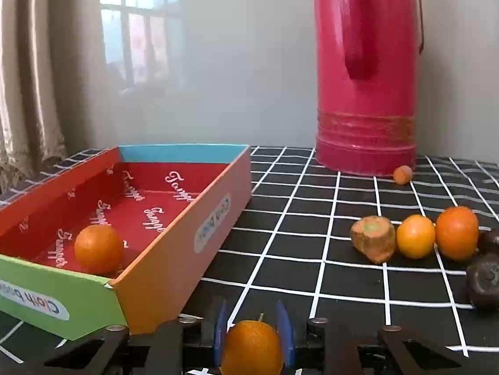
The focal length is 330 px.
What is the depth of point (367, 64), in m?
0.332
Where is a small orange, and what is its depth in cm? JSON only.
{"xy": [252, 354], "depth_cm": 11.1}
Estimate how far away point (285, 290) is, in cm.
20.9
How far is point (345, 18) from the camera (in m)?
0.294
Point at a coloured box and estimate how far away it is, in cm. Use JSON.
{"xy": [182, 251], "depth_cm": 18.9}
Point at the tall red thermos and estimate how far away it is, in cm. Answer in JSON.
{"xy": [367, 54], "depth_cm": 32.6}
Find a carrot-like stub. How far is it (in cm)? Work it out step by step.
Pixel: (374, 238)
Edge pixels: (373, 215), (373, 263)
Apparent span = 263 − 215 = 48 px
Physical span ≈ 3.5 cm
Depth = focal length × physical span ÷ apparent span = 330 × 3.5 ÷ 48 = 24.1 cm
